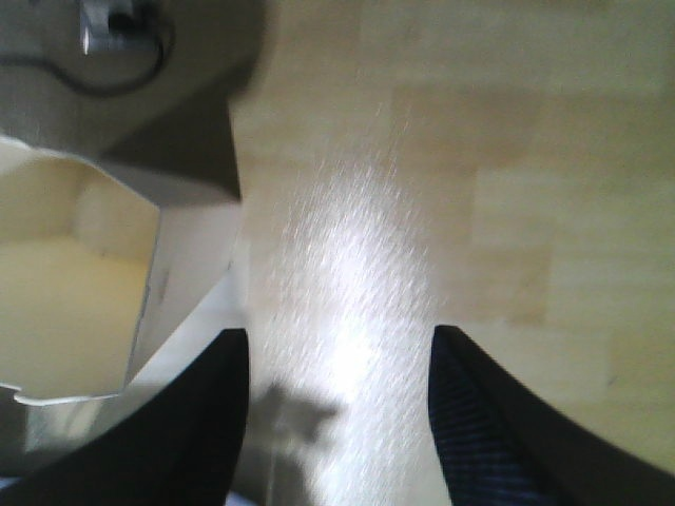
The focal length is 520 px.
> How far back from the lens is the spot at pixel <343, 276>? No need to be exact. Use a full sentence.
The camera sees the spot at pixel <343, 276> at a depth of 0.78 m.
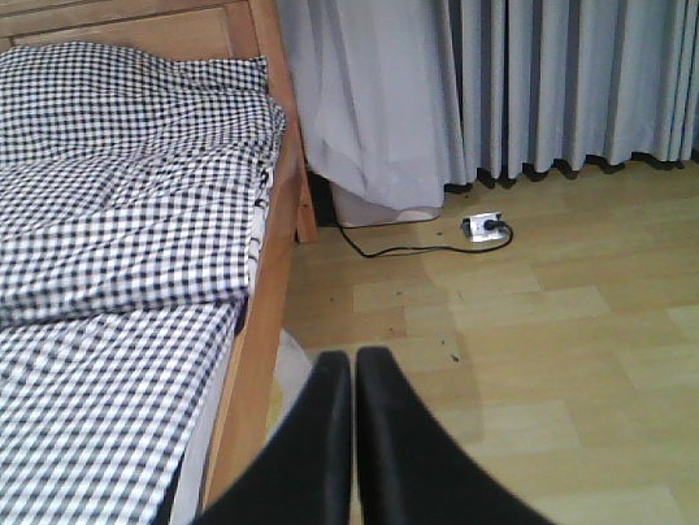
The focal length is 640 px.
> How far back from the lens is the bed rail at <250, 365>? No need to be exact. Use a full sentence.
The camera sees the bed rail at <250, 365> at a depth of 1.03 m.
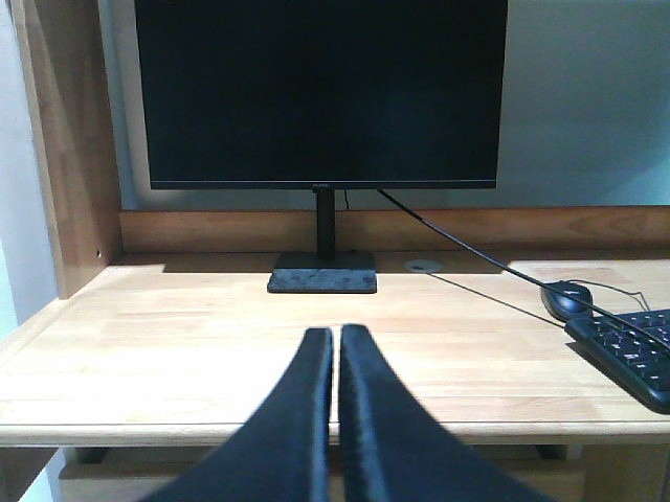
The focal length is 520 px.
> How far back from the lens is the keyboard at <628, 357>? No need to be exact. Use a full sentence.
The camera sees the keyboard at <628, 357> at a depth of 0.57 m.
